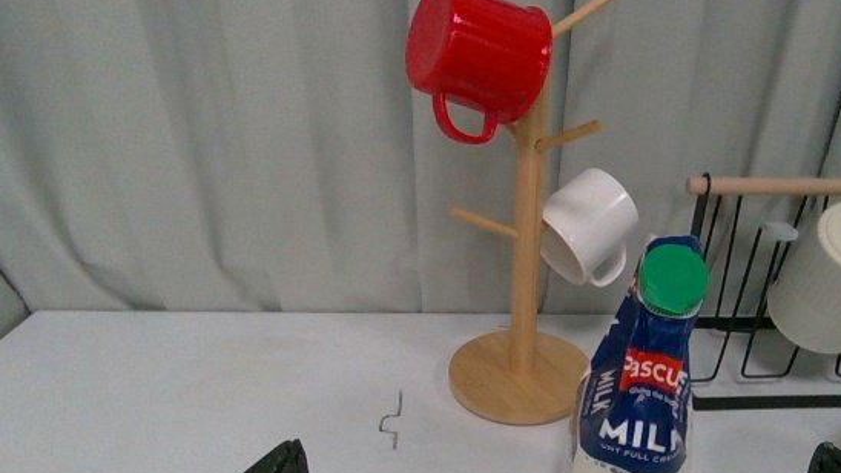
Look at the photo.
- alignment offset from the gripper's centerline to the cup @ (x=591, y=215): 6.8 centimetres right, then 9.6 centimetres down.
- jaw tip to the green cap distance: 18.6 centimetres.
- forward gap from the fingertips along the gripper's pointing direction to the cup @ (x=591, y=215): 36.4 centimetres.
